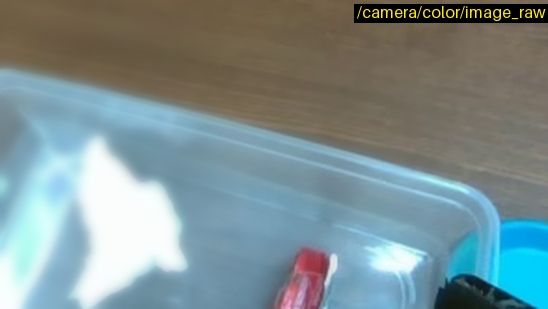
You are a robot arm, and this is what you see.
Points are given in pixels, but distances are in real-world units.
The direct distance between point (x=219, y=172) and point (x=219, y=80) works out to 8.8 centimetres.
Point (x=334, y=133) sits 46.4 centimetres from the camera.
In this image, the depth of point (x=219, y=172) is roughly 43.4 centimetres.
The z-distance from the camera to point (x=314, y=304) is 37.8 centimetres.
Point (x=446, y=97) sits 46.8 centimetres from the camera.
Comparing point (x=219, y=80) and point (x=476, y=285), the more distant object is point (x=219, y=80).
